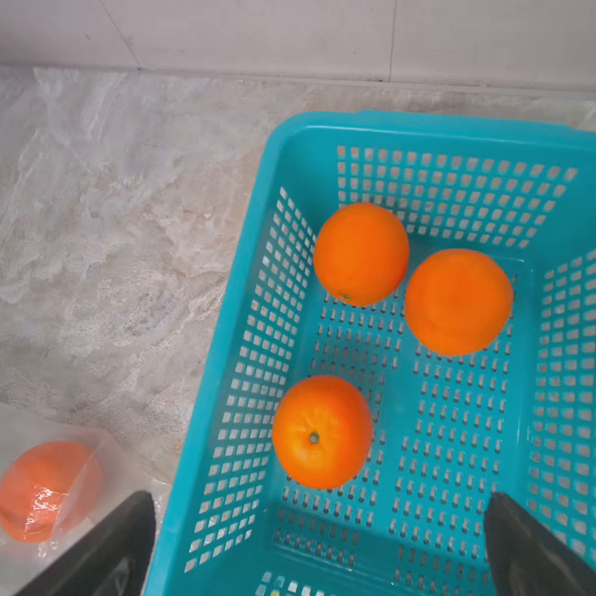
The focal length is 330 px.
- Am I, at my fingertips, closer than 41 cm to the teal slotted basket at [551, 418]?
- yes
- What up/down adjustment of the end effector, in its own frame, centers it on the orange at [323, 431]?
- 8.7 cm down
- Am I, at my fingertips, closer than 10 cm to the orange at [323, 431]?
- no
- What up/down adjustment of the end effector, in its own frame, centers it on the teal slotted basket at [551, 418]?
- 8.6 cm down
